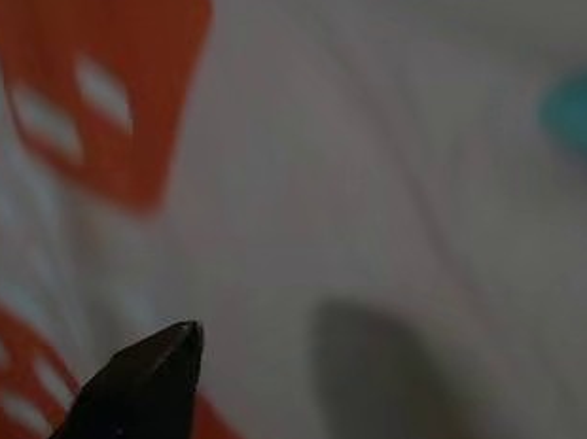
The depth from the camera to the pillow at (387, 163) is 14.1 cm.
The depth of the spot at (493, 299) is 13.0 cm.
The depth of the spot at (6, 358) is 23.3 cm.
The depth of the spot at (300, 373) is 15.2 cm.
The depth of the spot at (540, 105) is 12.2 cm.
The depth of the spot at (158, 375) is 9.5 cm.
